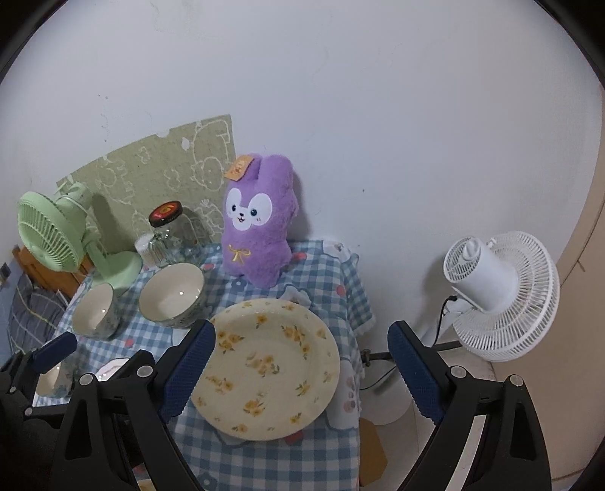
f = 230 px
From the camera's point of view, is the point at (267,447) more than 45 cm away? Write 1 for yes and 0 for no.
0
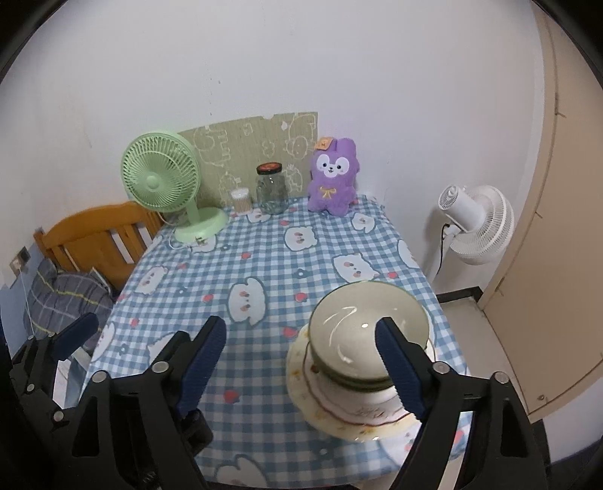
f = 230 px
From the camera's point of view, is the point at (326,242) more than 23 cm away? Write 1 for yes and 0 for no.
1
